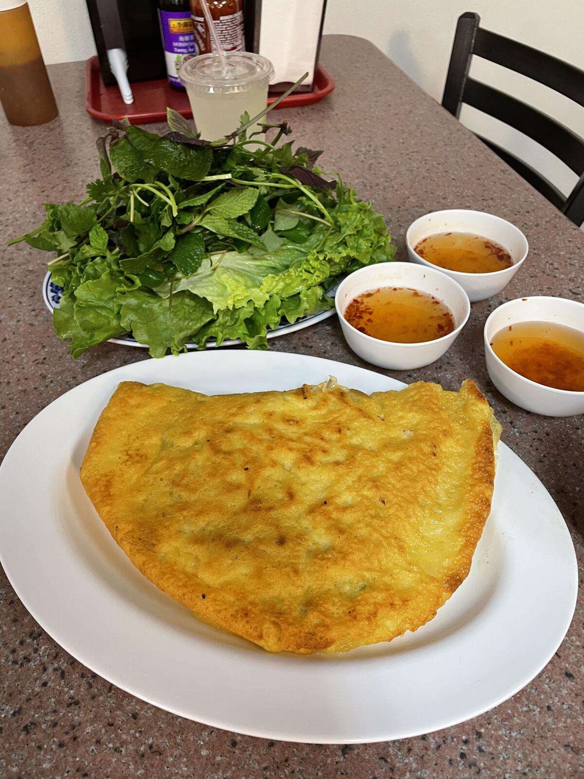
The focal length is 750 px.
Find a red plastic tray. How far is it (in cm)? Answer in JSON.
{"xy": [169, 97], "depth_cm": 94.1}
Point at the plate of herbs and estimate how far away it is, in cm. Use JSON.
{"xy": [202, 240], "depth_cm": 57.5}
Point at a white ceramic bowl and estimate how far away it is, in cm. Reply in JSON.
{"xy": [400, 280], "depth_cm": 62.4}
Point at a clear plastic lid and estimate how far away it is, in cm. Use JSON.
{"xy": [224, 76], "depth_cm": 70.9}
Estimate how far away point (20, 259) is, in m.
0.70
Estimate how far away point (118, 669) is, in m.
0.40
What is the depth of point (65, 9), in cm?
111.6
